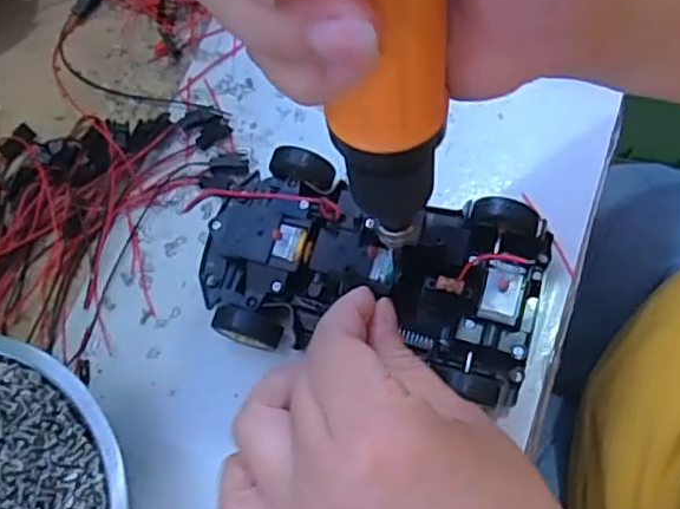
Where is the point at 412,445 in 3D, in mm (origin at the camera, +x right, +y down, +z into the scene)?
(20, 53, 185)

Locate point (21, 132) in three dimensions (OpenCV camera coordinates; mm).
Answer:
(-155, -59, 341)

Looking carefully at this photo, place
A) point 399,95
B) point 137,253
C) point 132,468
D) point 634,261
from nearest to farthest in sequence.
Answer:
1. point 399,95
2. point 132,468
3. point 137,253
4. point 634,261

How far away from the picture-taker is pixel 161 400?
11.80 inches

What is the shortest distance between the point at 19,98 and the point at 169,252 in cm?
11.8

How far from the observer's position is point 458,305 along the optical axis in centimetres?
28.6

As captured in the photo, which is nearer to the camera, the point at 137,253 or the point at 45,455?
the point at 45,455

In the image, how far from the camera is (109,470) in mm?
254

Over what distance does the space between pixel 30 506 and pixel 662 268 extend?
1.149 ft

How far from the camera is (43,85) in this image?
0.353m

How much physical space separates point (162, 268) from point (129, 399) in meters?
0.061

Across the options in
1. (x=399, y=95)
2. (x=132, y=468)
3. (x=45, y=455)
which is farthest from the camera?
(x=132, y=468)

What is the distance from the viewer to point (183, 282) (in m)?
0.314

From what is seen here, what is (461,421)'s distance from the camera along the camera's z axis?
0.691 feet

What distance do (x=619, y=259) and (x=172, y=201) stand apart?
26.7 cm

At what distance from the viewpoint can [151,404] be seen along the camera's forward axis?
30.0 cm

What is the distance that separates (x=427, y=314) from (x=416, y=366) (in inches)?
2.49

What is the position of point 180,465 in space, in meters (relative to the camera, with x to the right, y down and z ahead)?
(-0.068, 0.091, 0.292)

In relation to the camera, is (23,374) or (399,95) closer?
(399,95)

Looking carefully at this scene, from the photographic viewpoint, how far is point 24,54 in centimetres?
36.0

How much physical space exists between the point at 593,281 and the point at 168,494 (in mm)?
273

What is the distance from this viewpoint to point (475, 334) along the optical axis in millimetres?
268
